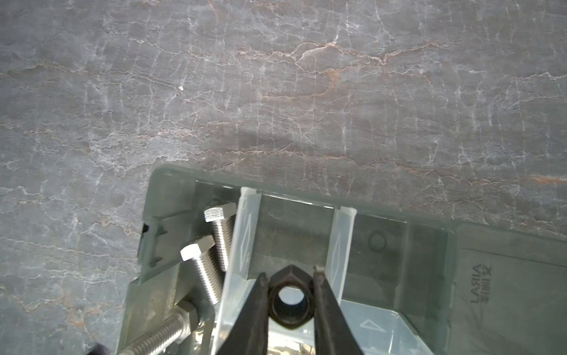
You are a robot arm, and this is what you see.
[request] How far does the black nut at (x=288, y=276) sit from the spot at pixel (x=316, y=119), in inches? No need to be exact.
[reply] About 5 inches
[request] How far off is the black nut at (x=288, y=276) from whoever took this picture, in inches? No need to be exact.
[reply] About 4 inches
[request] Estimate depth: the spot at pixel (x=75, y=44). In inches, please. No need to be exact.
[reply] About 8 inches
